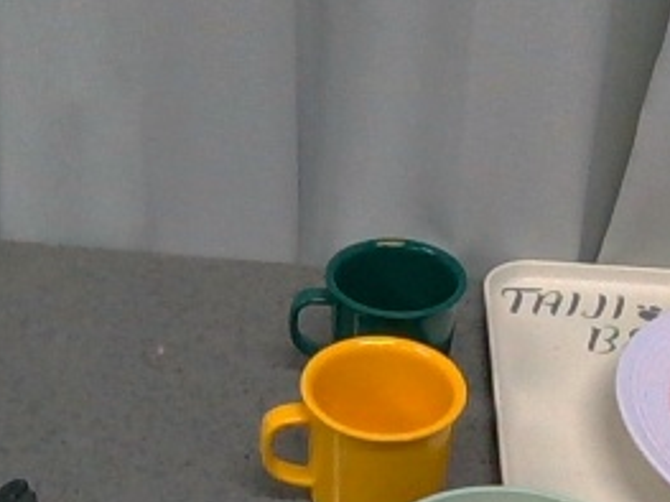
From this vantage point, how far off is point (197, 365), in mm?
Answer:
Roughly 596 millimetres.
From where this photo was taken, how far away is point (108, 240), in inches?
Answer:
Roughly 28.1 inches.
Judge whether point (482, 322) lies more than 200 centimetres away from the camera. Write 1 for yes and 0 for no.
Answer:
0
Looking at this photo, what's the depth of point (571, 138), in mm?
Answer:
Roughly 636 millimetres.
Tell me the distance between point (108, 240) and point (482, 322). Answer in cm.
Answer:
Roughly 26.5 centimetres.
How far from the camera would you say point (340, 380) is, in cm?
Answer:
Roughly 48.6 centimetres.
